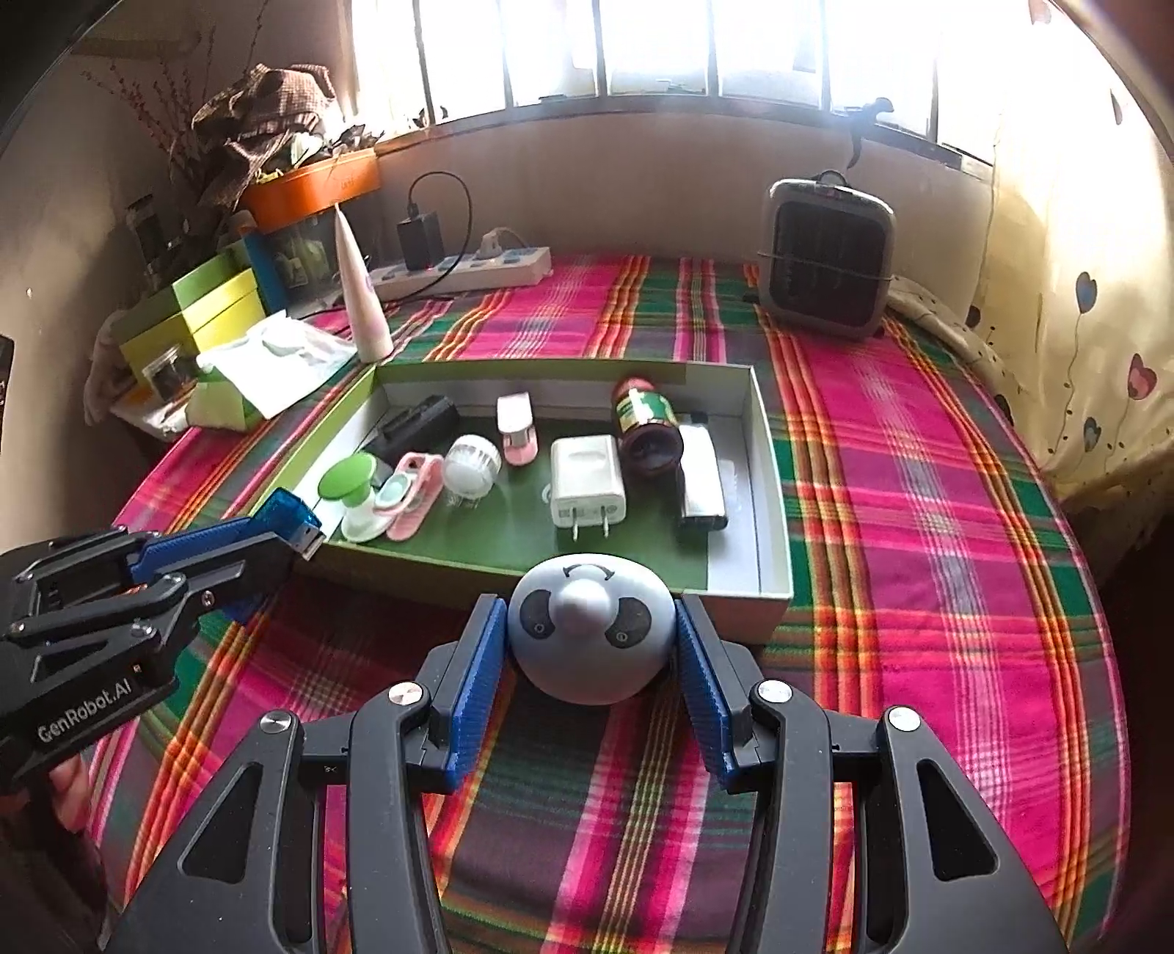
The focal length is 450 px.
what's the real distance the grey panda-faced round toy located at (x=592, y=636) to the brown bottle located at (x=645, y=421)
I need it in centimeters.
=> 12.1 cm
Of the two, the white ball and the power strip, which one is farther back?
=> the power strip
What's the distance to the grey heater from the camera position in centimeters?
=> 29.2 cm
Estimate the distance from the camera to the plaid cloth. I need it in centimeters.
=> 19.4 cm
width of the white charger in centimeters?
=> 3.3 cm
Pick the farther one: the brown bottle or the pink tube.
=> the pink tube
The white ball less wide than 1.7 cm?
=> no
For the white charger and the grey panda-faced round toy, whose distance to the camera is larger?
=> the white charger
